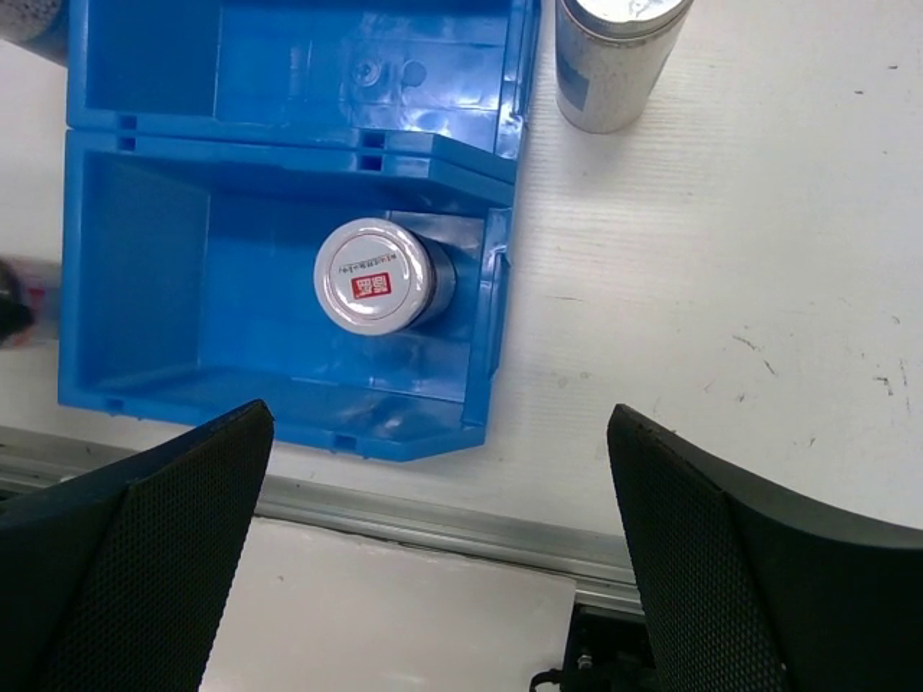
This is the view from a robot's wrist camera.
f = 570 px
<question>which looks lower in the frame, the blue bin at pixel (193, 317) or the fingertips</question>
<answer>the fingertips</answer>
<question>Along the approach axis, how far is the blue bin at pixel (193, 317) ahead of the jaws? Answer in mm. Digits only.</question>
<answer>193</answer>
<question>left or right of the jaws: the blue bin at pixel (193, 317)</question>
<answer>left</answer>
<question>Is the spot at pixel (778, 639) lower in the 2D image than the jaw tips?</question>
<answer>yes</answer>
